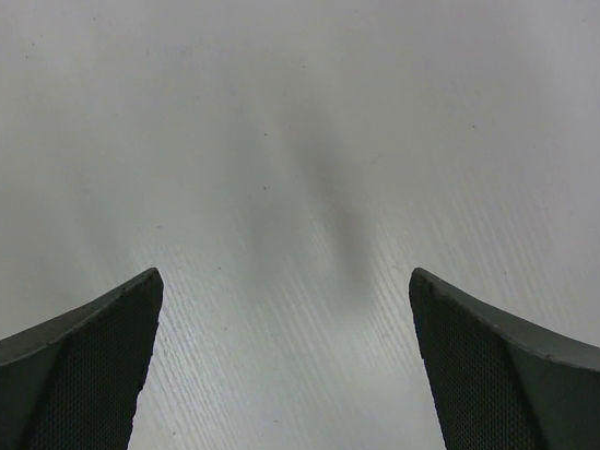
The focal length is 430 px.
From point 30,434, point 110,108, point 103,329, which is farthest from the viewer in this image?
point 110,108

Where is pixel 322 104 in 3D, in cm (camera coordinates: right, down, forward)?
(1.2, -6.3, 22.3)

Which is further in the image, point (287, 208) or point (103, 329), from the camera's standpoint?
point (287, 208)

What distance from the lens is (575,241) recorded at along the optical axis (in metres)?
0.227

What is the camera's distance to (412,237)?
0.226 m

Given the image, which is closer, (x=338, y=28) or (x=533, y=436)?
(x=533, y=436)

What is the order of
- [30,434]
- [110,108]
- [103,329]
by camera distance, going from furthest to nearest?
[110,108], [103,329], [30,434]

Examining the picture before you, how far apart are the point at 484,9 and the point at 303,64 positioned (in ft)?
0.328

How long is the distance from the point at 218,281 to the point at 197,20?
0.138 meters

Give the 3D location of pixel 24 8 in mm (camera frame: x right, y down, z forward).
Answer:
(-147, -116, 220)

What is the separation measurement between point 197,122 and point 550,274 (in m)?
0.203

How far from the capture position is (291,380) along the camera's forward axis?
0.742ft

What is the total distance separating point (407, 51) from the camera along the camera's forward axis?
22.3cm

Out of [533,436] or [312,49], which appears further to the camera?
[312,49]

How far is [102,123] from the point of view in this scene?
22.1 centimetres

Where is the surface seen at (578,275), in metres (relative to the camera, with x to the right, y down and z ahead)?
(0.147, 0.027, 0.228)

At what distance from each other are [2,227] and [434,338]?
0.222 meters

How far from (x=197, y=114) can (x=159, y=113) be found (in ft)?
0.067

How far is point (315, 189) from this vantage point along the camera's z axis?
0.735ft

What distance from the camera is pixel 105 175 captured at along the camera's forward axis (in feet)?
0.728

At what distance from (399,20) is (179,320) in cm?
19.6

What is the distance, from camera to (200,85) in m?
0.222

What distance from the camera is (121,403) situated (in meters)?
0.112
